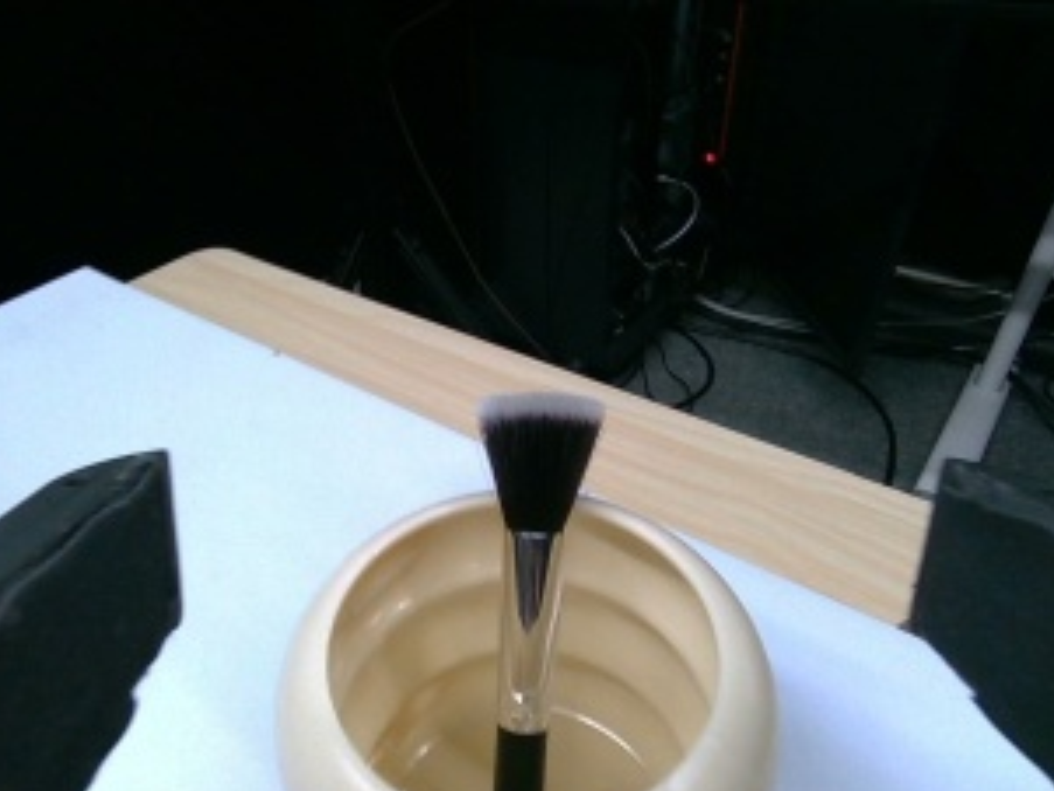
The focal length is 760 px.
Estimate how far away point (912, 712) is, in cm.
23.7
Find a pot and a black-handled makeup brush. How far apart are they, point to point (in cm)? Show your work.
Pot: pixel (733, 701), depth ≈ 14.0 cm
Black-handled makeup brush: pixel (537, 460), depth ≈ 16.7 cm
Offset in the image plane ≈ 5.5 cm
Depth offset = 16.7 − 14.0 = 2.7 cm
Distance = √(offset in the image plane² + depth offset²) = √(5.5² + 2.7²) = 6.1 cm
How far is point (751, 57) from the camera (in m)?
1.465
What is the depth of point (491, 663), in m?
0.223
